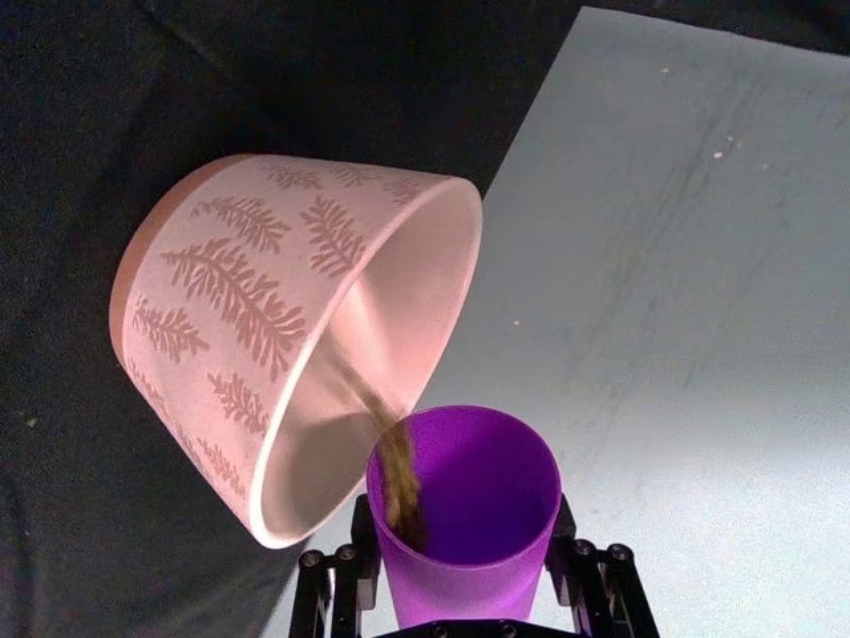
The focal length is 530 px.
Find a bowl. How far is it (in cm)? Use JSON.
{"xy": [226, 293], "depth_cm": 13.2}
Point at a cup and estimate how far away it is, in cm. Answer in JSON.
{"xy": [465, 519], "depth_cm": 16.9}
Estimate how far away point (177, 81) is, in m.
0.15
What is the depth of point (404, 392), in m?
0.24
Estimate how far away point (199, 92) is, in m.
0.15
